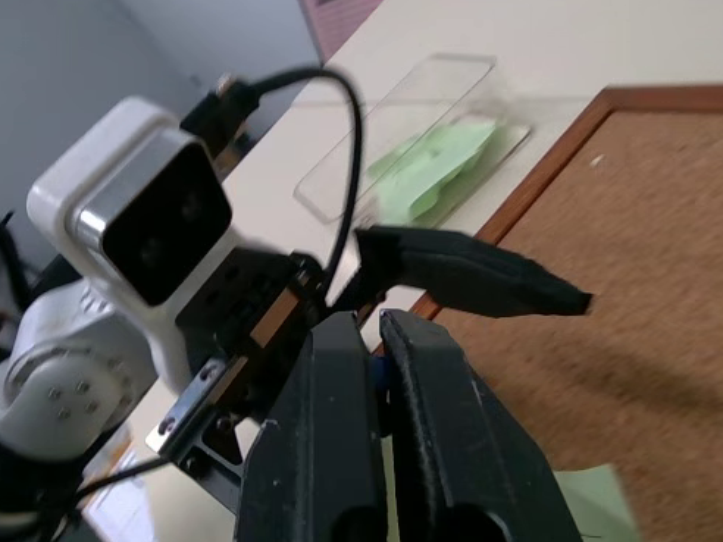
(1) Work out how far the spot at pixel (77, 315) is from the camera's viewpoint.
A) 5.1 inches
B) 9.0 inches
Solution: B
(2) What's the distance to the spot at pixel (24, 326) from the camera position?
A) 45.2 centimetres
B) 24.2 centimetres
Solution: B
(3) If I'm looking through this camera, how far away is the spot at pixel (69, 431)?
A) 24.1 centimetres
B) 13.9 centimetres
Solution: A
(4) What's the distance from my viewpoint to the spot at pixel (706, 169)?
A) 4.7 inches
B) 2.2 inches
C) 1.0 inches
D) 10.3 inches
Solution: D
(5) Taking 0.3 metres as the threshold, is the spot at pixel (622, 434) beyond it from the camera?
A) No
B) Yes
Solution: A
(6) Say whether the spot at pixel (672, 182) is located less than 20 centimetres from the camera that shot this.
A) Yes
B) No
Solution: B
